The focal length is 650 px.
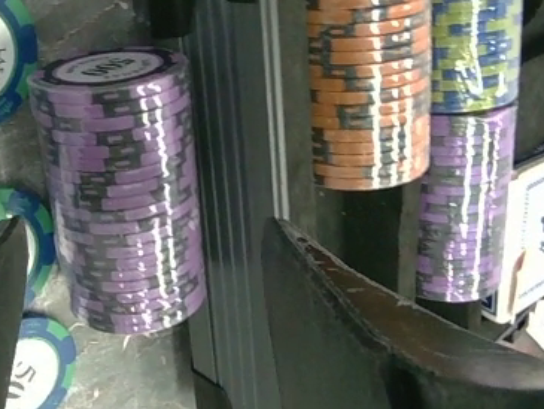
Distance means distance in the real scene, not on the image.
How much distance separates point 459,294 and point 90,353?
0.12 metres

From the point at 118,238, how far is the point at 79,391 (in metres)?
0.08

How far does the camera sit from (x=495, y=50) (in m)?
0.20

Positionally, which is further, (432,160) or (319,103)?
(432,160)

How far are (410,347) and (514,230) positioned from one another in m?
0.20

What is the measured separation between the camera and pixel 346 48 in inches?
6.30

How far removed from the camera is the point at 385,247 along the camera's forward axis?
0.734 feet

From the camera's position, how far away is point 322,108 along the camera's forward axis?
168 millimetres

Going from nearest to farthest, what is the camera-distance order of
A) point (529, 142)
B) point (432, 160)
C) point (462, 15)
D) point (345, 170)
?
point (345, 170), point (462, 15), point (432, 160), point (529, 142)

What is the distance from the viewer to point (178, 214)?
16.3 centimetres

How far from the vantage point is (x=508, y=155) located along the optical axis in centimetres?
22.1

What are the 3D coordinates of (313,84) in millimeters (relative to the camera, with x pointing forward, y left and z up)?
(167, -10, 31)

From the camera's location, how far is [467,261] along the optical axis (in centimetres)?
22.9

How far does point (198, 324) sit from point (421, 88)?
10.1 cm

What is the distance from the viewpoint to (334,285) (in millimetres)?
104

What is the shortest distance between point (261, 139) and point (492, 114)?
8.3cm

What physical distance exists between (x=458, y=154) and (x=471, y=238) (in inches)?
1.18

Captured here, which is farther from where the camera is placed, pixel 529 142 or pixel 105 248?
pixel 529 142

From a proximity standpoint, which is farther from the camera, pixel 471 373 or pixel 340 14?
pixel 340 14

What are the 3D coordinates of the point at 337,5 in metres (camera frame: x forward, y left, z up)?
(0.156, -0.015, 0.048)

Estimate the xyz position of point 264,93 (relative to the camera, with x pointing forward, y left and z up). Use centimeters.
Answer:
(15.5, 0.2, 2.7)

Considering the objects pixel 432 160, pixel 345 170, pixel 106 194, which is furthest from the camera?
pixel 432 160

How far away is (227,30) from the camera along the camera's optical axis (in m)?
0.15
